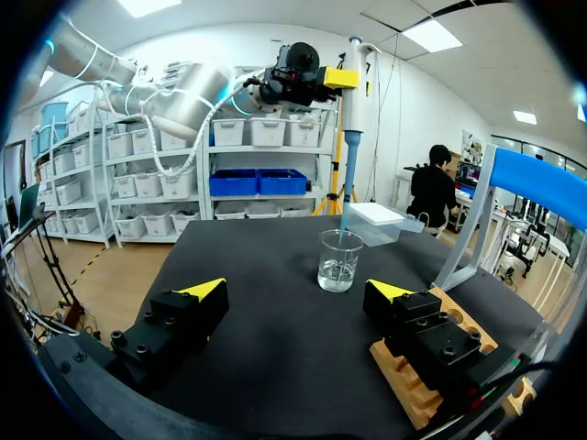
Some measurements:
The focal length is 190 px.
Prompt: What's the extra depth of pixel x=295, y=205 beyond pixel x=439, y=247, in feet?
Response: 5.8 ft

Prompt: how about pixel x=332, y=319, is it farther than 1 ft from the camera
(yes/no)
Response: no

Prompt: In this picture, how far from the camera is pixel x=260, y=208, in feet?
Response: 6.3 ft

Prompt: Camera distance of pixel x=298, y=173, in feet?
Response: 6.3 ft

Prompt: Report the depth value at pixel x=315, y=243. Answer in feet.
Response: 1.4 ft

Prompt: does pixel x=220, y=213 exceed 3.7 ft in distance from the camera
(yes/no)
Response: yes

